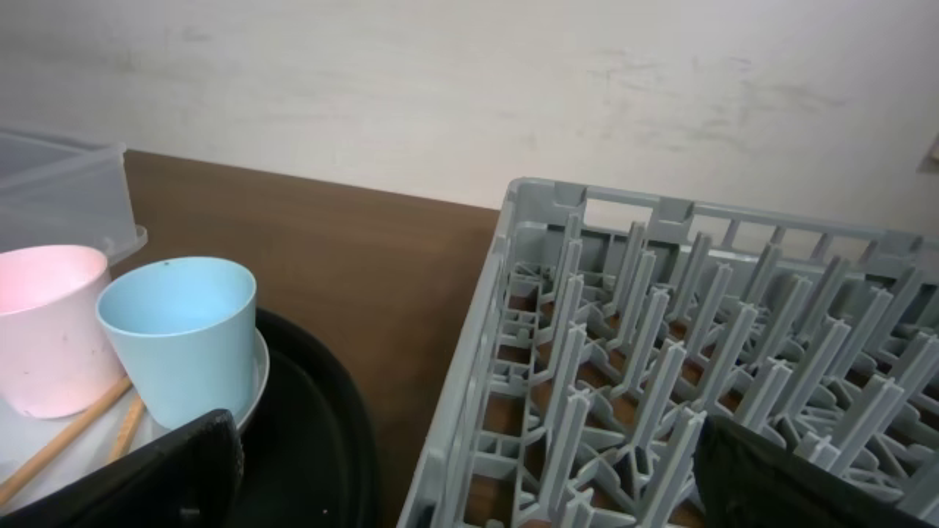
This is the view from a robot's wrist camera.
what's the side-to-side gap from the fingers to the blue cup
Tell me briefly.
Best guess: 18.6 cm left.

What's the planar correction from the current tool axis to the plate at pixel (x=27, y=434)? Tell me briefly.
The gripper should go 25.7 cm left and 13.5 cm down.

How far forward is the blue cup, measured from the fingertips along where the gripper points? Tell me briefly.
Approximately 19.2 cm.

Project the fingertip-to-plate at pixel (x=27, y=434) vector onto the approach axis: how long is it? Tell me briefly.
It's 13.6 cm.

